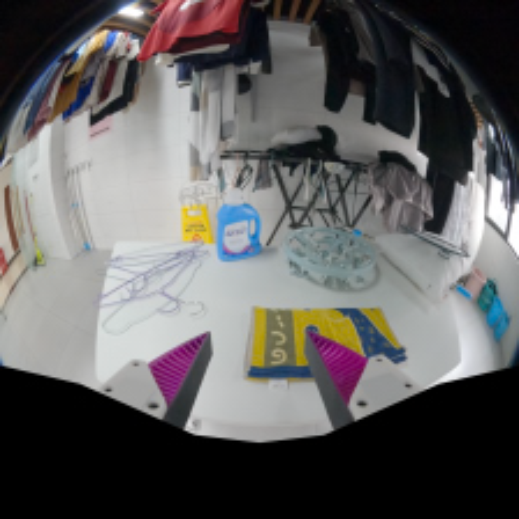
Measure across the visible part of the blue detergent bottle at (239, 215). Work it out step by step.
Physical size ≈ 21.9 cm
Edge pixels: (239, 191), (239, 258)
Apparent size = 258 - 191 = 67 px
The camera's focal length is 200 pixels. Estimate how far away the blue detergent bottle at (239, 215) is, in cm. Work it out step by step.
Distance from the camera = focal length · physical size / apparent size = 200 · 21.9 / 67 = 65.4 cm
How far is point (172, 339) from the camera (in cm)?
38.7
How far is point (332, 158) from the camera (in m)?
1.090
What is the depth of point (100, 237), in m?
1.867
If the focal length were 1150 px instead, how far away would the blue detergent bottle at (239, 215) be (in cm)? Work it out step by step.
Distance from the camera = focal length · physical size / apparent size = 1150 · 21.9 / 67 = 375.9 cm
